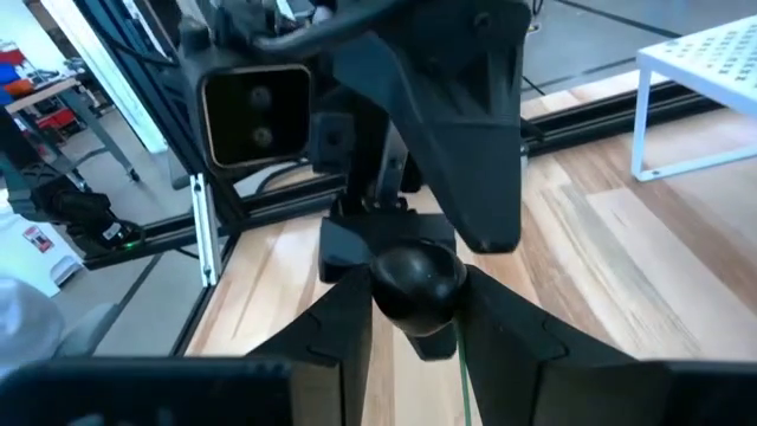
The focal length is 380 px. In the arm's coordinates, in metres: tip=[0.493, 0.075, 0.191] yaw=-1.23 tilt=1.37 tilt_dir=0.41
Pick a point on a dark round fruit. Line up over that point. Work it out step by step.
Dark round fruit: at (416, 278)
Spot straight below the gripper: (417, 278)
Gap right in the picture ≈ 0.002 m
Gap up in the picture ≈ -0.013 m
Picture right, in the arm's axes = (cos(yaw), sin(yaw)) = (cos(-1.23), sin(-1.23)) = (0.334, -0.942)
Picture up, in the arm's axes = (-sin(yaw), cos(yaw)) = (0.942, 0.334)
Move = gap right × picture right + gap up × picture up = 0.002 × (0.334, -0.942) + (-0.013) × (0.942, 0.334) = (-0.012, -0.006) m
Goal = tip + move = (0.493, 0.075) + (-0.012, -0.006) = (0.481, 0.069) m
Length of the move = √((-0.012)² + (-0.006)²) = 0.013 m
Lined up before the move (within 0.02 m)? 0.013 < 0.02, so yes
